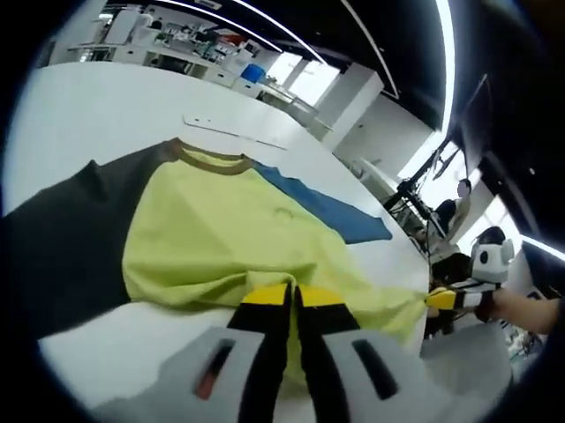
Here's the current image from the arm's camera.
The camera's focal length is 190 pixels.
How far off is point [218, 68] from whoever took this picture? Report lengths in mm. Leave out the unit.
1618
Next: point [342, 78] or point [160, 285], which is closer to the camera?
point [160, 285]
Guess how far point [326, 136] is from the lens. Report lengths in mm. Leave out the unit.
4144
